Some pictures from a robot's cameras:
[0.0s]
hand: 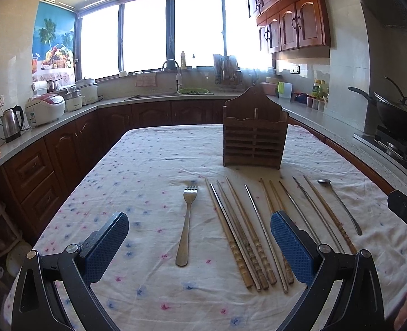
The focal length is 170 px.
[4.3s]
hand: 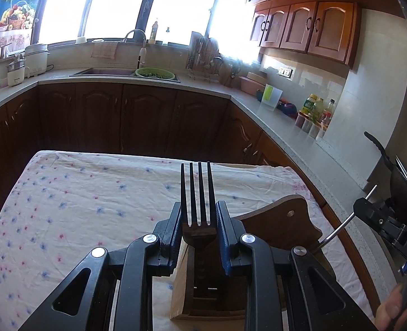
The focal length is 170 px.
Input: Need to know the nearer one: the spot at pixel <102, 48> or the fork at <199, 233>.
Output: The fork at <199, 233>
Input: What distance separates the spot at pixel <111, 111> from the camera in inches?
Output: 39.1 in
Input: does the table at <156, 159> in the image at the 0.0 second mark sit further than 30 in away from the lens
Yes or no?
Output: No
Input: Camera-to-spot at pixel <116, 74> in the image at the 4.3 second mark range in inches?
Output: 44.9 in
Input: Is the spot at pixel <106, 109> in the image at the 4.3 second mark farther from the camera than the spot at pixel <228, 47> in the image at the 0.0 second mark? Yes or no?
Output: No
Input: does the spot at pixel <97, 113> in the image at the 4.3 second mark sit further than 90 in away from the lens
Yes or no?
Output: No
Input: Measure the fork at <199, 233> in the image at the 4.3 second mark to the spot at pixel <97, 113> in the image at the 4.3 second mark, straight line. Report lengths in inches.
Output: 46.8 in
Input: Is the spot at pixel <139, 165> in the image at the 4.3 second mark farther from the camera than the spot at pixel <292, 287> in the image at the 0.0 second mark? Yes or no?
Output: Yes
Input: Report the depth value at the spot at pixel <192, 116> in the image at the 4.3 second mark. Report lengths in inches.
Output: 45.4 in
